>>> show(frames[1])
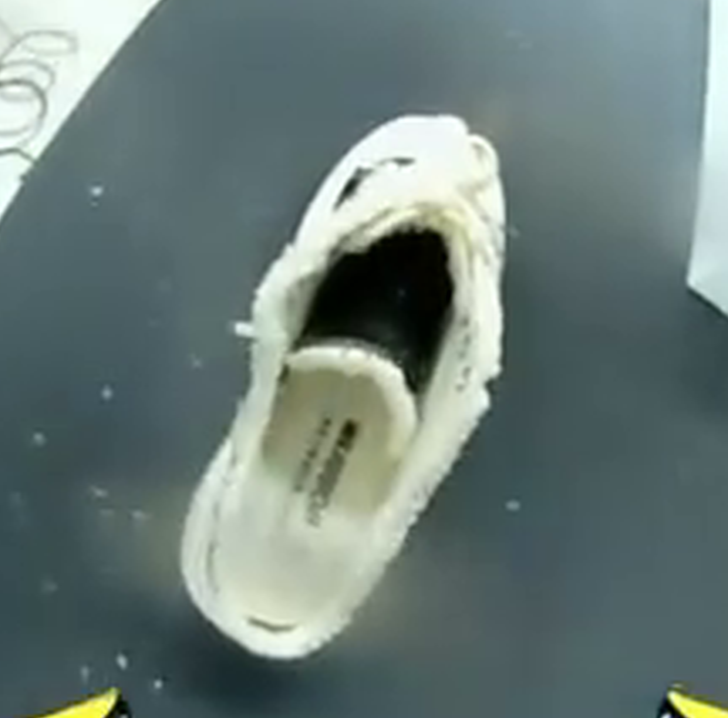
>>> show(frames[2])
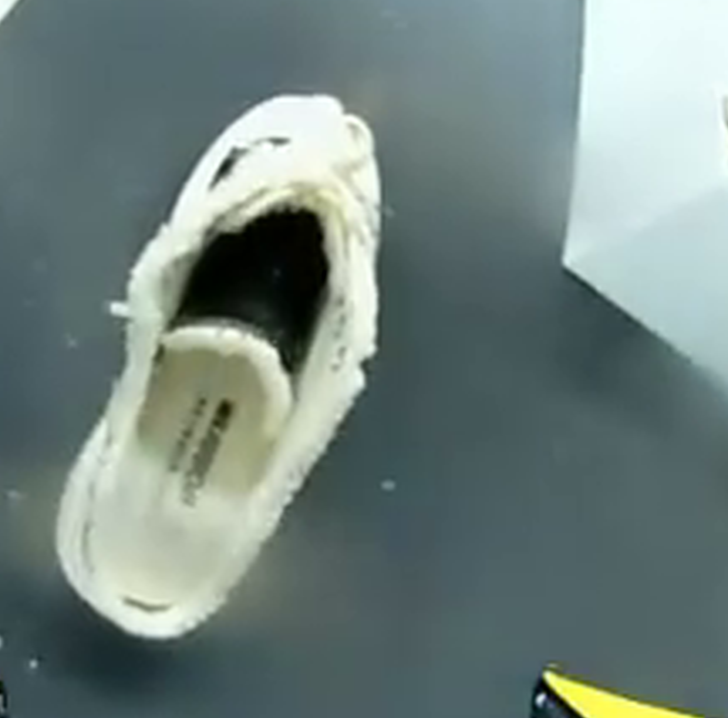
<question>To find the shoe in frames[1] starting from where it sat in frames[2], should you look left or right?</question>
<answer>right</answer>
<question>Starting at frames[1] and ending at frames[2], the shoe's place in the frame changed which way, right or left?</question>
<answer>left</answer>
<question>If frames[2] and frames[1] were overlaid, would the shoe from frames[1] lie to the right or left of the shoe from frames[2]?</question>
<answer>right</answer>
